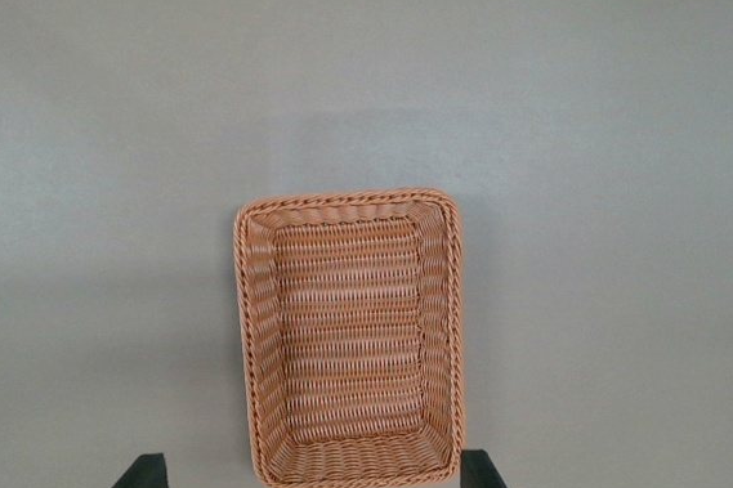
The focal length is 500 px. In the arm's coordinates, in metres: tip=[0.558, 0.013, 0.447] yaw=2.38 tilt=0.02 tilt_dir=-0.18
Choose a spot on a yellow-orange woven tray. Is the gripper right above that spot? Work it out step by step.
Yellow-orange woven tray: at (348, 276)
Where the gripper would land: (340, 282)
Error right in the picture ≈ 0.010 m
Error up in the picture ≈ 0.007 m
Picture right, in the arm's axes = (cos(yaw), sin(yaw)) = (cos(2.38), sin(2.38)) = (-0.724, 0.690)
Picture up, in the arm's axes = (-sin(yaw), cos(yaw)) = (-0.690, -0.724)
Move = error right · picture right + error up · picture up = 0.010 · (-0.724, 0.690) + 0.007 · (-0.690, -0.724) = (-0.012, 0.002) m
Target = tip + move = (0.558, 0.013) + (-0.012, 0.002) = (0.546, 0.015) m
Length of the move = √((-0.012)² + 0.002²) = 0.012 m
Lined up (within 0.02 m)? 0.012 < 0.02, so yes
